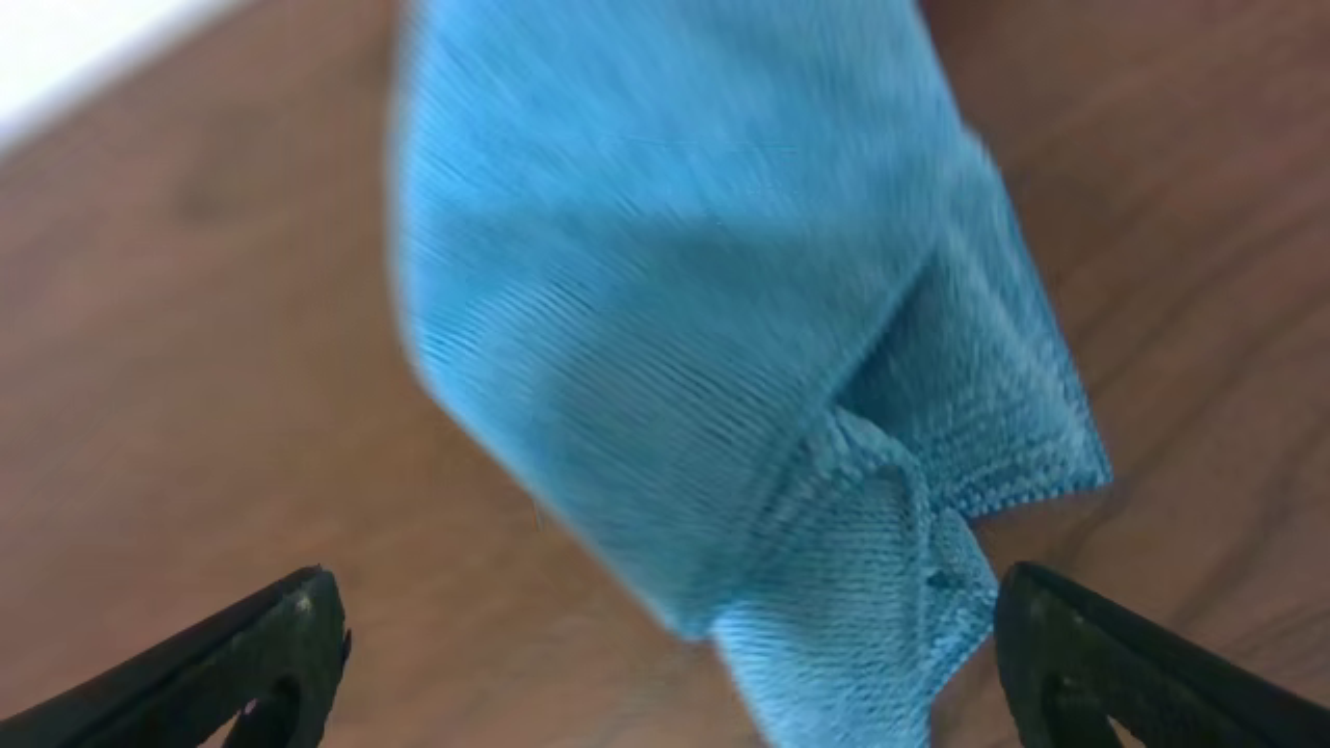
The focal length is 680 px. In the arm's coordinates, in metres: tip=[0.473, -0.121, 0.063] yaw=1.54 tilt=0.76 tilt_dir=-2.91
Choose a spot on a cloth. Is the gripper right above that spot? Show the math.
Cloth: at (649, 177)
Going straight down, the gripper lands at: (722, 605)
Error right in the image ≈ -0.013 m
Error up in the image ≈ 0.101 m
Image right, in the arm's axes = (cos(yaw), sin(yaw)) = (cos(1.54), sin(1.54)) = (0.031, 1.000)
Image up, in the arm's axes = (-sin(yaw), cos(yaw)) = (-1.000, 0.031)
Move = error right · image right + error up · image up = -0.013 · (0.031, 1.000) + 0.101 · (-1.000, 0.031) = (-0.101, -0.010) m
Goal = tip + move = (0.473, -0.121) + (-0.101, -0.010) = (0.372, -0.131) m
Length of the move = √((-0.101)² + (-0.010)²) = 0.101 m
Lined up (within 0.02 m)? 0.101 ≥ 0.02, so no
